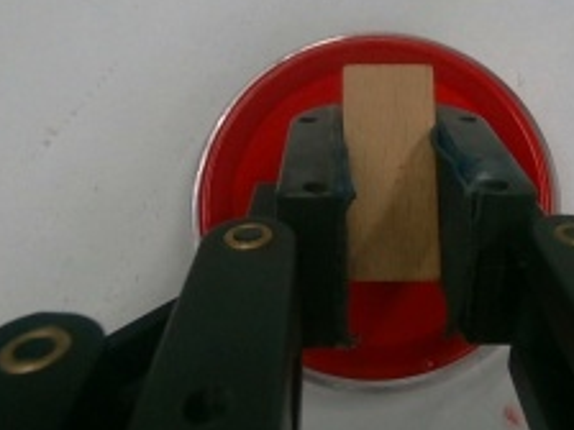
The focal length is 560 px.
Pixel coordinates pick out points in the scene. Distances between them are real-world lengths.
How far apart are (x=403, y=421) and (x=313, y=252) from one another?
0.060 metres

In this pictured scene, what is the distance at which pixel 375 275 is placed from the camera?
0.332ft

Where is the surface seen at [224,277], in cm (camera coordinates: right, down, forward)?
(-0.7, 0.8, 7.0)

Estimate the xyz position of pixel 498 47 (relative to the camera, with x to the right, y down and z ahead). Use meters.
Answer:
(0.054, -0.043, 0.134)

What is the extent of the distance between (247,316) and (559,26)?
0.117m

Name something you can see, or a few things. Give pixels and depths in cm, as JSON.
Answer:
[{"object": "wooden stamp block", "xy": [393, 170], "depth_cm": 10.0}]

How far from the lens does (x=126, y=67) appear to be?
151mm

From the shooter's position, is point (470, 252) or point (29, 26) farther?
point (29, 26)

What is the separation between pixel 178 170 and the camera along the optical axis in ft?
0.469

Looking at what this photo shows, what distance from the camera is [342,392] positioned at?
0.126 m

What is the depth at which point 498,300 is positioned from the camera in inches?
3.27

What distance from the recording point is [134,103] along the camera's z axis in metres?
0.149

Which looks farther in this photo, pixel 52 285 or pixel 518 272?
pixel 52 285

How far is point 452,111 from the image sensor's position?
102 millimetres

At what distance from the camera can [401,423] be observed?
0.122 metres

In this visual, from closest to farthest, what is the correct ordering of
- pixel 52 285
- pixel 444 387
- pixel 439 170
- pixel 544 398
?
pixel 544 398, pixel 439 170, pixel 444 387, pixel 52 285

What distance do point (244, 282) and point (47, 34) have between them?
0.121m
